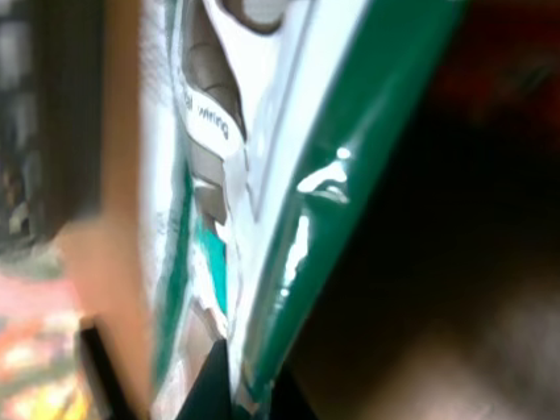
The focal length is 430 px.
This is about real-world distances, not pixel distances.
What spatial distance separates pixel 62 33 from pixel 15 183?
0.300 ft

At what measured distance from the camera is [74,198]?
279 millimetres

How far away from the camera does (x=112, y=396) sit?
322 mm

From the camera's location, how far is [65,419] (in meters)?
0.90

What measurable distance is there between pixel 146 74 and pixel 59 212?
0.433 ft

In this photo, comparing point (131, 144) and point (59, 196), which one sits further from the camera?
point (59, 196)

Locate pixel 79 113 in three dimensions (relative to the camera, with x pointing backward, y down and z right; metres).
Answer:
(-0.252, -0.059, -0.123)

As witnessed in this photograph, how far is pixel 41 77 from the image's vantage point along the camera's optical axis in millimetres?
223

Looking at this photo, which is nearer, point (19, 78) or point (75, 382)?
point (19, 78)

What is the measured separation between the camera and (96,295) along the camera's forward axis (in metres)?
0.35

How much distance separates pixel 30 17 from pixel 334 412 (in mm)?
226

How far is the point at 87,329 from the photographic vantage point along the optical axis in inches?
14.70

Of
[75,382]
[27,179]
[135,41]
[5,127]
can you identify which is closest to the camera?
[135,41]

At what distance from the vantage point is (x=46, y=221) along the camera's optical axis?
268 mm

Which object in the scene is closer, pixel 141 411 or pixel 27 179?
pixel 27 179

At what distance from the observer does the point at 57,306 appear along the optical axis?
805 millimetres

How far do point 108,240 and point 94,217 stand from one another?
0.03m

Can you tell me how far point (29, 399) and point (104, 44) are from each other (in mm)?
882

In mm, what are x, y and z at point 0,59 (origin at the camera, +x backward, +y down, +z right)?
(-205, -77, -143)

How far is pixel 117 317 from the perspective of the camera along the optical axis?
0.31m

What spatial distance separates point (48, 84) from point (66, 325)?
747 mm

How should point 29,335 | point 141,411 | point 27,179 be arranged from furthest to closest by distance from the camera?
point 29,335
point 141,411
point 27,179

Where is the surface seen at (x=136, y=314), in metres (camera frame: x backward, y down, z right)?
(-0.263, 0.066, -0.092)
